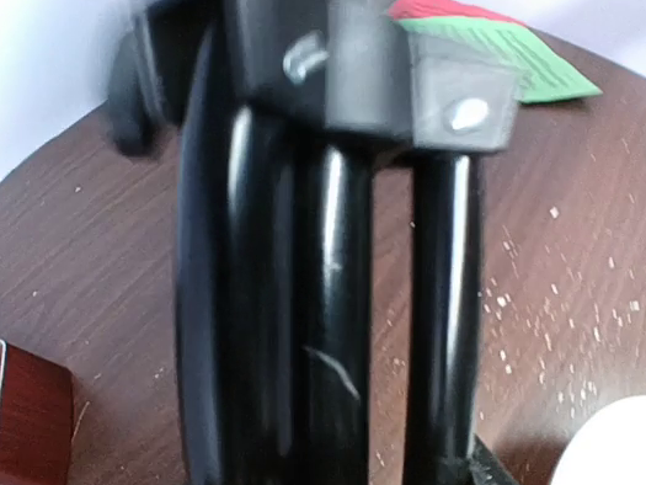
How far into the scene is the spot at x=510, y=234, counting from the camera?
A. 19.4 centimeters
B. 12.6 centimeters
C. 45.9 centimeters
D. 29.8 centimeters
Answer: D. 29.8 centimeters
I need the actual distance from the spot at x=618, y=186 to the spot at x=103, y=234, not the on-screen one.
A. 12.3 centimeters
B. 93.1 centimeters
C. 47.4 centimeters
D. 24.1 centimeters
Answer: C. 47.4 centimeters
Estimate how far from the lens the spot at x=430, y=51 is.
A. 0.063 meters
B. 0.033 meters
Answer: A. 0.063 meters
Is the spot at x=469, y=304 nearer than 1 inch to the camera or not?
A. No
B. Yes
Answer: A. No
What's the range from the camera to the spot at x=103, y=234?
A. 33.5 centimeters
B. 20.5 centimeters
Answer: A. 33.5 centimeters
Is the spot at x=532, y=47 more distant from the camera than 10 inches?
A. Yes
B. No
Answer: A. Yes
